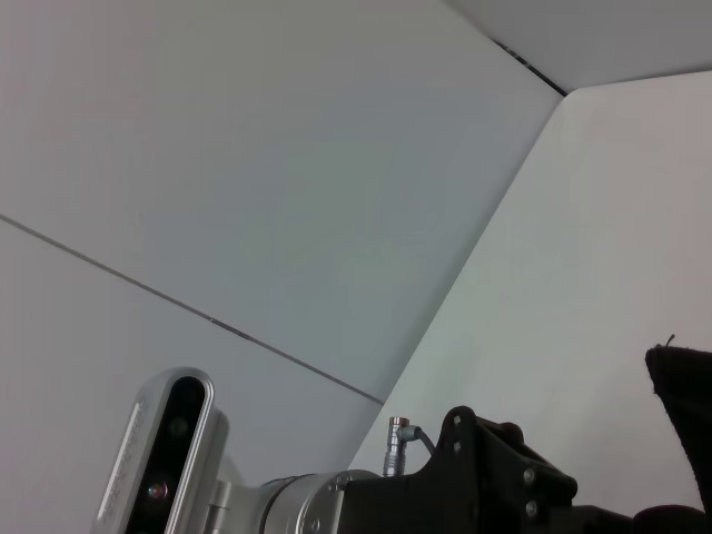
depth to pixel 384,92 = 70.1 centimeters.
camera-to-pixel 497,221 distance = 73.1 centimeters.
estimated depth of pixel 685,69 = 58.3 centimeters.
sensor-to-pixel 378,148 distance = 71.0 centimeters.
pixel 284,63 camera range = 66.5 centimeters.
